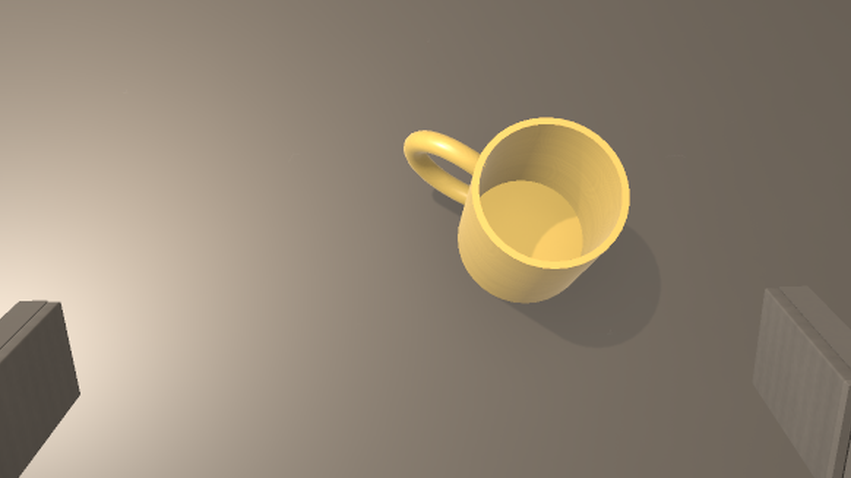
To face point x=473, y=22 head-on, the hand should translate 0.022 m right and 0.004 m up.
Along its own axes, the gripper should go toward point x=113, y=32 by 0.172 m left and 0.000 m up.
The lateral correction needed for the mug is to the right.
